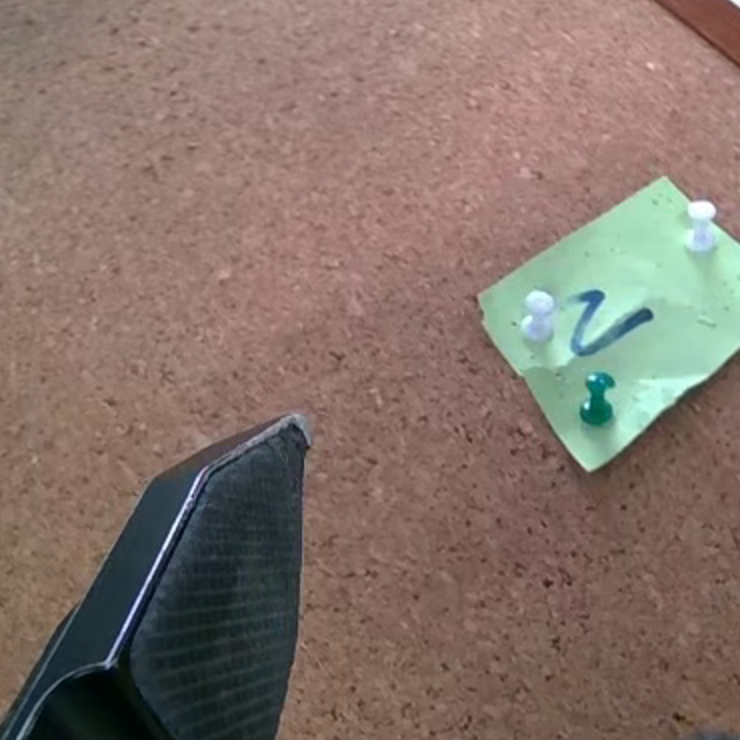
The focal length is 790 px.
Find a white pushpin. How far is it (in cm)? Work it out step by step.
Pixel: (539, 325)
Endpoints: (535, 341), (540, 291)
Size in the image = sqrt((540 - 535)**2 + (341 - 291)**2) = 50 px
Physical size ~ 1.3 cm
Depth = focal length * physical size / size in the image = 790 * 1.3 / 50 = 20.5 cm
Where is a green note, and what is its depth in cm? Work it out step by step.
Pixel: (685, 309)
Endpoints: (571, 235), (695, 384)
Size in the image = sqrt((695 - 571)**2 + (384 - 235)**2) = 194 px
Physical size ~ 5.3 cm
Depth = focal length * physical size / size in the image = 790 * 5.3 / 194 = 21.6 cm
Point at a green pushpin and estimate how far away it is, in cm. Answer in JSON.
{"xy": [597, 411], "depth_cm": 19.3}
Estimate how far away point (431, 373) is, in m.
0.20
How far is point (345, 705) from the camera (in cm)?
16.2
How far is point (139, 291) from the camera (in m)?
0.20
